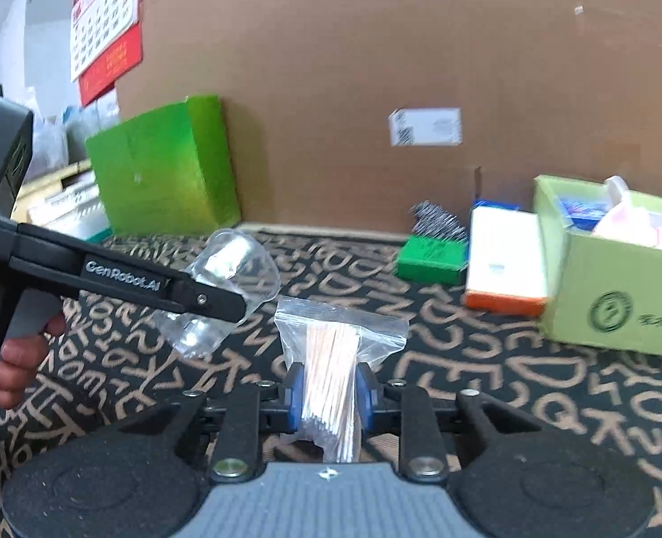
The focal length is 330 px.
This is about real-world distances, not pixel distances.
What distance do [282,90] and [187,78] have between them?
0.19 m

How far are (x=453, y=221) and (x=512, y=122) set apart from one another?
5.40 inches

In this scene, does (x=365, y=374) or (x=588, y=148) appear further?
(x=588, y=148)

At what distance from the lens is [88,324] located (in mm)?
287

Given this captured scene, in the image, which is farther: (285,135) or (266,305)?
(285,135)

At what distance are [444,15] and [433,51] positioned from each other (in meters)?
0.05

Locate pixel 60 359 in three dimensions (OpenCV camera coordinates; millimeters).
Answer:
(-262, 82, 234)

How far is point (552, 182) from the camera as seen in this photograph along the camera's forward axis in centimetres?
28.6

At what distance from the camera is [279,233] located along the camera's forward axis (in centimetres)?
45.7

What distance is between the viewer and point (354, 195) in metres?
0.43

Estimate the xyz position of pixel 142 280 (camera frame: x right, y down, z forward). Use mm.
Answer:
(-77, 4, 120)

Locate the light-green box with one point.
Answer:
(619,300)

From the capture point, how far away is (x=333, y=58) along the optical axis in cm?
35.1

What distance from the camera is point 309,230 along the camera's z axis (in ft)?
1.54

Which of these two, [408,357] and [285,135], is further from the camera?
[285,135]

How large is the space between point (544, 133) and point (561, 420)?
298mm

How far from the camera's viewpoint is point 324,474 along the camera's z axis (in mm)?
54

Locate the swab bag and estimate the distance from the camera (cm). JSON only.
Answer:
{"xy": [333, 345], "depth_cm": 14.6}

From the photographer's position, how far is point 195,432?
0.236ft
